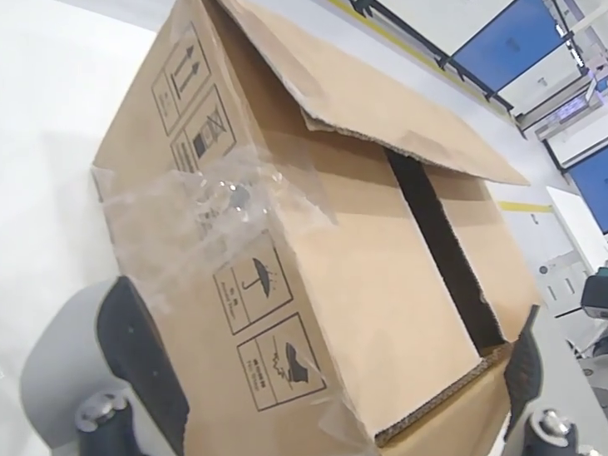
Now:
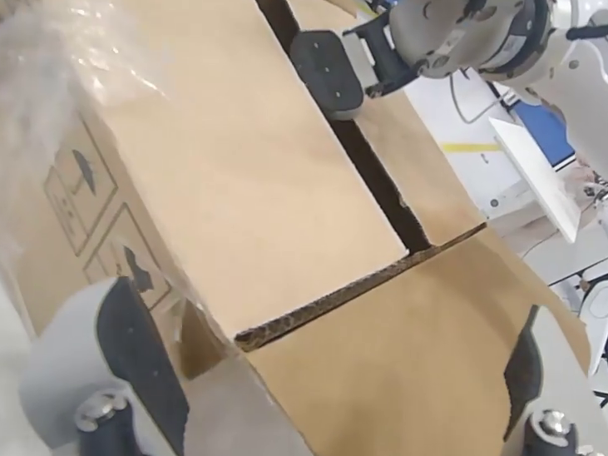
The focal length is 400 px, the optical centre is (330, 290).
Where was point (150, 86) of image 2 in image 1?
[319, 215]
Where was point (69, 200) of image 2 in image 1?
[237, 292]
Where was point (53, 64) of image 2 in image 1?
[252, 193]
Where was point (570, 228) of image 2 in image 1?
out of view
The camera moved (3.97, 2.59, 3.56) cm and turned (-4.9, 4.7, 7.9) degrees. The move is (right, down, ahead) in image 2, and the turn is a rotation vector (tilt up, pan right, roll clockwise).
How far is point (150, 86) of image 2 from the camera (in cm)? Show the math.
In image 1: (319, 215)
Lens distortion: too large to triangulate
Depth by eye ≈ 14.0 cm
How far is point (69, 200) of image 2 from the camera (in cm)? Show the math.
In image 1: (237, 292)
Lens distortion: too large to triangulate
Depth by eye ≈ 14.6 cm
